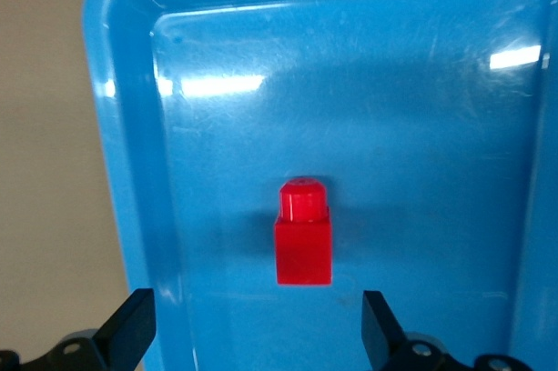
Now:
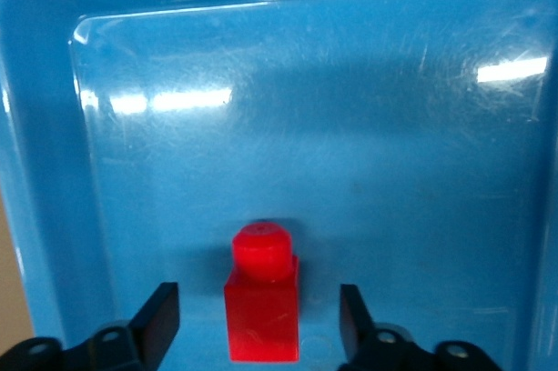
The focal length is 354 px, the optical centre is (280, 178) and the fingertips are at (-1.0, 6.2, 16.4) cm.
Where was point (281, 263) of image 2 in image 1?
[318, 207]
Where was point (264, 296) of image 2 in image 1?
[305, 232]
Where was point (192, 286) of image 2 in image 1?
[243, 232]
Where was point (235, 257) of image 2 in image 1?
[282, 202]
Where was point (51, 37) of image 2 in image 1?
[140, 31]
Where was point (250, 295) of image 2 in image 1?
[294, 231]
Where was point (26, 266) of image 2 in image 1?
[123, 223]
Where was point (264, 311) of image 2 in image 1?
[305, 244]
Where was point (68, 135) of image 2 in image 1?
[150, 111]
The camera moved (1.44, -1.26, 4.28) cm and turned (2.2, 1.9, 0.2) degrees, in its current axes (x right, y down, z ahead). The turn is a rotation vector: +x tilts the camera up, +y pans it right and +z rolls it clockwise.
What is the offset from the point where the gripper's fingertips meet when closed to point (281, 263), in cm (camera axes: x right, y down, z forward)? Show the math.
Same point in image 1: (318, 207)
Lens distortion: small
Without the rotation = (318, 207) rotated by (-2.2, -1.9, -0.2) degrees = (306, 221)
Parallax in y = 221 - 263 = -42 px
Pixels from centre = 221 - 178 = 43 px
Depth = (focal length × move down - pixels from centre × move ahead) / parallax = (354 × (-1.26) - 43 × 4.28) / (-42) = (-446.04 - 184.04) / (-42) = -630.08 / (-42) = 15.0 cm
Right of the camera = (x - centre x) × depth / focal length = (281 - 280) × 15.0 / 354 = 0.0 cm
Down from the camera = (y - centre y) × depth / focal length = (263 - 178) × 15.0 / 354 = 3.6 cm
Offset = (right, down, depth) - fingertips = (0.0, 3.6, 15.0) - (-1.0, 6.2, 16.4) = (1.0, -2.6, -1.4) cm
Between the fingers? no
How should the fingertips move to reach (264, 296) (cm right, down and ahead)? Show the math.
Same point in image 1: (305, 232)
Lens distortion: small
Without the rotation = (305, 232) rotated by (-2.2, -1.9, -0.2) degrees = (294, 246)
Parallax in y = 246 - 296 = -50 px
Pixels from centre = 246 - 178 = 68 px
Depth = (focal length × move down - pixels from centre × move ahead) / parallax = (354 × (-1.26) - 68 × 4.28) / (-50) = (-446.04 - 291.04) / (-50) = -737.08 / (-50) = 14.7 cm
Right of the camera = (x - centre x) × depth / focal length = (264 - 280) × 14.7 / 354 = -0.7 cm
Down from the camera = (y - centre y) × depth / focal length = (296 - 178) × 14.7 / 354 = 4.9 cm
Offset = (right, down, depth) - fingertips = (-0.7, 4.9, 14.7) - (-1.0, 6.2, 16.4) = (0.3, -1.3, -1.7) cm
Between the fingers? maybe
